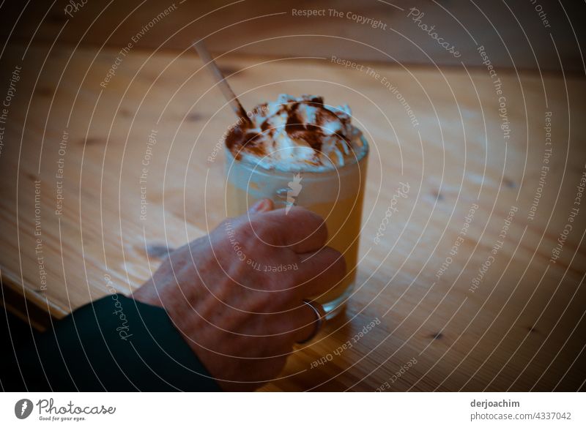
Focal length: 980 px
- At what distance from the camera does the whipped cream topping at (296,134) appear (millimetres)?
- I'd say 539 millimetres.
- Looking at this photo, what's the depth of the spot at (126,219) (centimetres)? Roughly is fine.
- Somewhere near 65 centimetres.
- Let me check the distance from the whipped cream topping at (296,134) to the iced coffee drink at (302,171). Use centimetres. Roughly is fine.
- About 2 centimetres, straight-line.
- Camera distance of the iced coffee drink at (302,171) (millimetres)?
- Somewhere near 537 millimetres.
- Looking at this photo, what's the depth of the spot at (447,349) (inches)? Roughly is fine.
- It's roughly 22 inches from the lens.
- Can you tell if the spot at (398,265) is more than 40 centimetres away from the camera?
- Yes.
